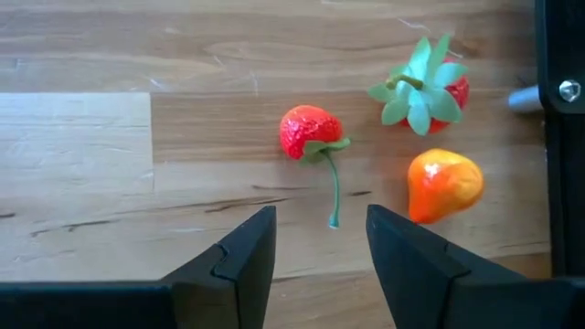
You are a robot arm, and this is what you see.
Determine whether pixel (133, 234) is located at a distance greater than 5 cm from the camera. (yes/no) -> yes
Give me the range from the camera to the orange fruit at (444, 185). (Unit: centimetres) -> 12.4 cm
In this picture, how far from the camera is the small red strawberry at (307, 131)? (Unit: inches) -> 4.9 in
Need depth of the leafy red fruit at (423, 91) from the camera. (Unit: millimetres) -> 123 mm
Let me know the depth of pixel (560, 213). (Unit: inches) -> 6.1 in
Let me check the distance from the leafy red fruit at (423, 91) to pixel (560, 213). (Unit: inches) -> 4.2 in
